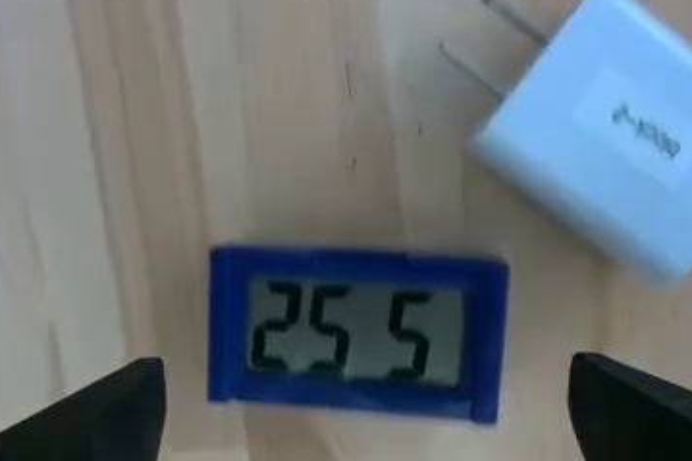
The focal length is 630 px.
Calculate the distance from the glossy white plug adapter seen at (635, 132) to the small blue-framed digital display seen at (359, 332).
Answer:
About 0.064 meters, straight-line.
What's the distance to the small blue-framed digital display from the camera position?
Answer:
Around 0.132 meters.
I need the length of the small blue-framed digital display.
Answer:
0.063 meters, roughly.
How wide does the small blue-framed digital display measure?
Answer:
Somewhere near 0.034 meters.
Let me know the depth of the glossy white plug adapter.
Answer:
Roughly 0.111 meters.
